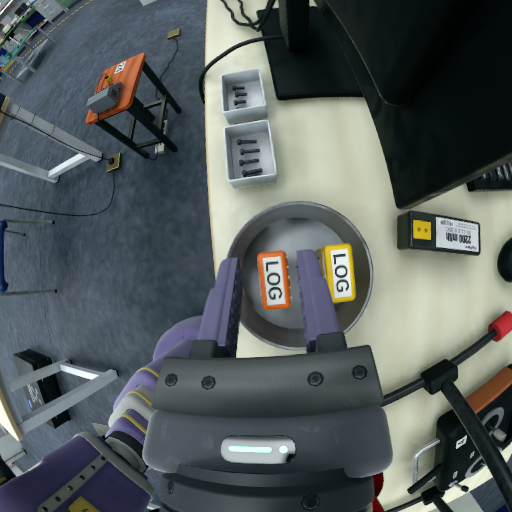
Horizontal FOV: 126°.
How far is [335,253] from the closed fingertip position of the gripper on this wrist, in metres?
0.051

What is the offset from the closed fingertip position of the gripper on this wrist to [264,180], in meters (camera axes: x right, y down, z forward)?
(0.001, -0.075, 0.079)

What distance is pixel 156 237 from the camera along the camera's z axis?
1.047 m

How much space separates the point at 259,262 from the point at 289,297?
31mm

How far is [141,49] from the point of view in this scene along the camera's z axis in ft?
3.751

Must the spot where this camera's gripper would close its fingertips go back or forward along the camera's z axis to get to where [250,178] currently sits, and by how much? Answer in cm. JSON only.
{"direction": "forward", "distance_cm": 7.1}

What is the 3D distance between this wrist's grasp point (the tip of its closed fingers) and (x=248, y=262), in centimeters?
9.0

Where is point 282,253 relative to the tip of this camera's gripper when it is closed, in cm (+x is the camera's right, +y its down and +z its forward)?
(1.1, -0.7, 2.6)

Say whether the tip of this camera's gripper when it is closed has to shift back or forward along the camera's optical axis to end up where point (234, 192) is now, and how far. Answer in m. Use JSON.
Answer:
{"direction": "forward", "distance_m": 0.097}

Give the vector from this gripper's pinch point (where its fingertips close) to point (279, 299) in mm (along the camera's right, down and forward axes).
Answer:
(9, 24, 25)

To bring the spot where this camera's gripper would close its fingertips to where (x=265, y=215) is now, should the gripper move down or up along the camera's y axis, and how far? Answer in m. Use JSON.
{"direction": "up", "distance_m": 0.036}

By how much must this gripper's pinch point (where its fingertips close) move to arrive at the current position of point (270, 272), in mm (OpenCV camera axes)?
(3, 6, 26)

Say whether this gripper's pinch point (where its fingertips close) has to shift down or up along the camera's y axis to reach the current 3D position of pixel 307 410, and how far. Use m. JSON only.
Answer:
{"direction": "down", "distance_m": 0.036}

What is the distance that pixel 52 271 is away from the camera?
1168mm

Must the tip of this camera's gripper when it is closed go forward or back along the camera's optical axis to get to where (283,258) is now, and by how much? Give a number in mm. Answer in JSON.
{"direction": "forward", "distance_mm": 26}

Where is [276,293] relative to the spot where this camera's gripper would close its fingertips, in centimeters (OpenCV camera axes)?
(0.7, 2.0, 2.5)

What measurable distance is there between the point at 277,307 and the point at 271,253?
0.121 ft

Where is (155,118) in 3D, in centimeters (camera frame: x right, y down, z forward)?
(-56.9, -77.9, 107.8)

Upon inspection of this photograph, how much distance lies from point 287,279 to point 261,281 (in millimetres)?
18

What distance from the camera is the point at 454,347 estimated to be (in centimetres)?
18.8
